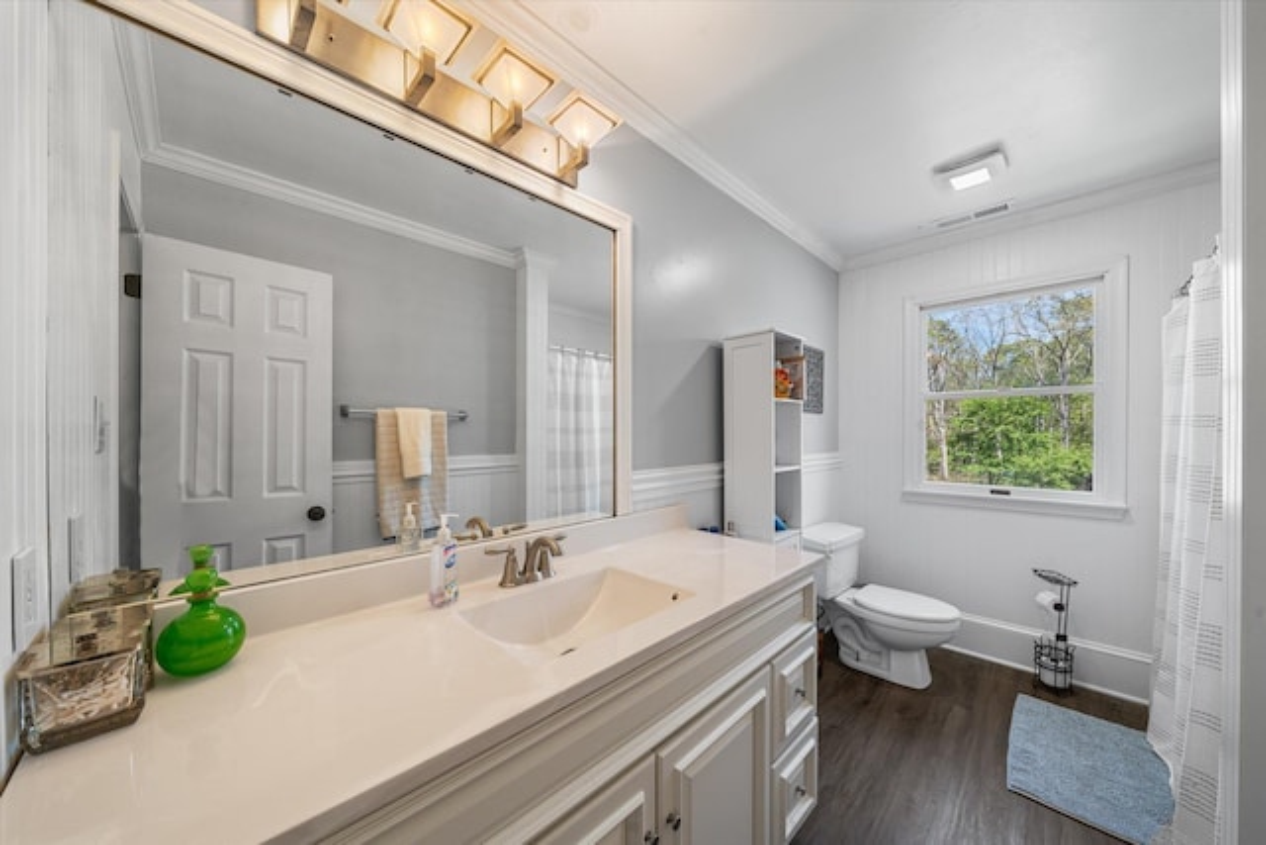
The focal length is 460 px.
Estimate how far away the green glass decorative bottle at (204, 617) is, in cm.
73.4
